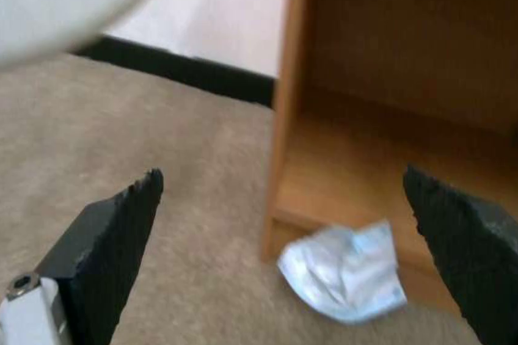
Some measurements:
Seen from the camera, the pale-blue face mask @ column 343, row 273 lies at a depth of 346 millimeters.
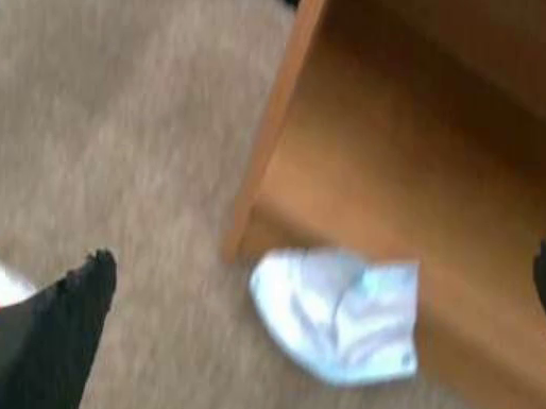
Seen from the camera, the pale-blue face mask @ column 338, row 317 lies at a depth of 410 millimeters.
